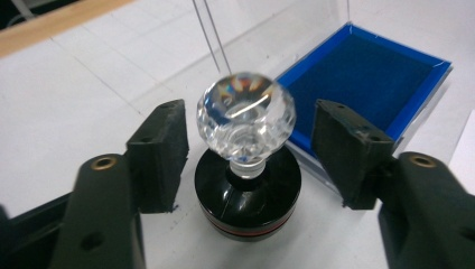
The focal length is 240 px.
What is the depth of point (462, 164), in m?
0.146
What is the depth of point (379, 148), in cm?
7.3
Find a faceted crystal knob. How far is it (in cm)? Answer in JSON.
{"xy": [247, 108], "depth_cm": 8.0}
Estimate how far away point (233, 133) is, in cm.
7.9
